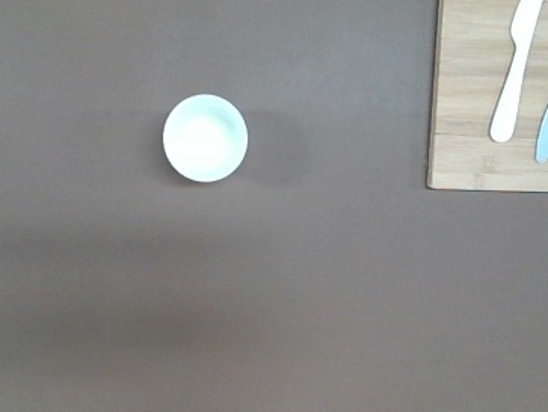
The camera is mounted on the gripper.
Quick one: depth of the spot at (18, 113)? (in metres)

0.599

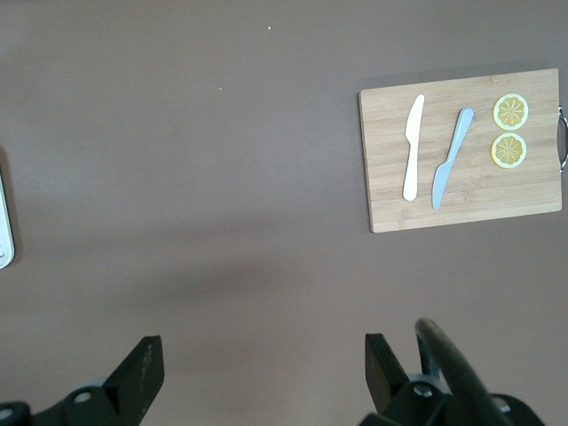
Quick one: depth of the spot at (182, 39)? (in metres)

0.557

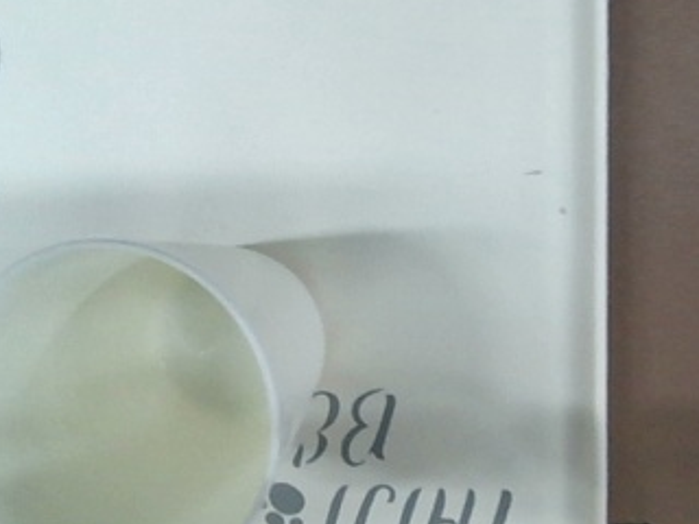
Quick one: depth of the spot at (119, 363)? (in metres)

0.248

